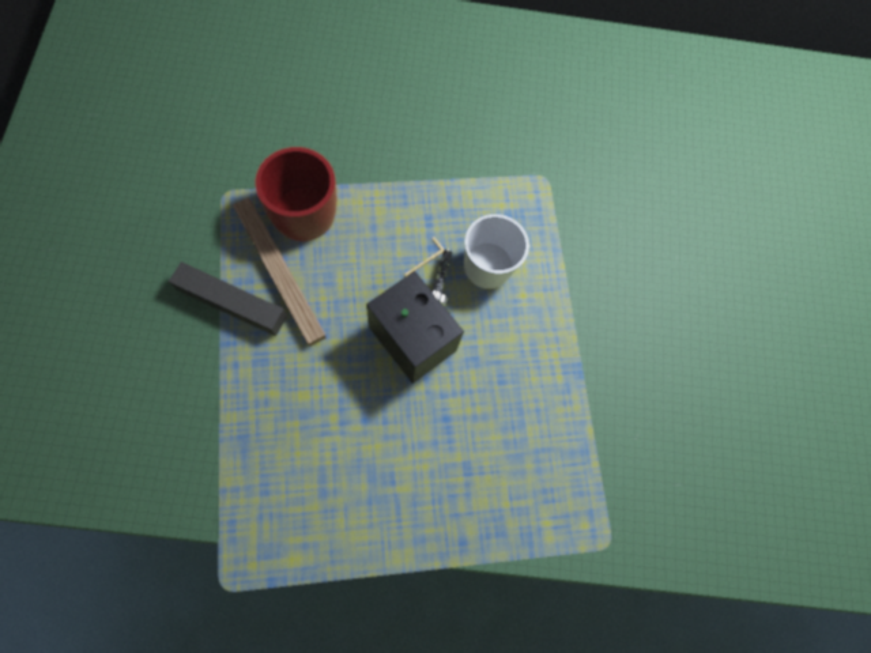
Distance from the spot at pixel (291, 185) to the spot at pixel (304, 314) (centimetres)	14.3 centimetres
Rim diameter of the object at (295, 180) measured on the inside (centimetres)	6.5 centimetres
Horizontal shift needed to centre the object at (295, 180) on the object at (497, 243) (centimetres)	19.8 centimetres
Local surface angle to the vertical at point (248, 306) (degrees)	90 degrees
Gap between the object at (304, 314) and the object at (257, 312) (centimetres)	0.5 centimetres
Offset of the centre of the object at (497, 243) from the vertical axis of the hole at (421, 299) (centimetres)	9.6 centimetres
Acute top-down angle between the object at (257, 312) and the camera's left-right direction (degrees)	24 degrees
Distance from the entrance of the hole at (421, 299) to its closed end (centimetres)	0.8 centimetres
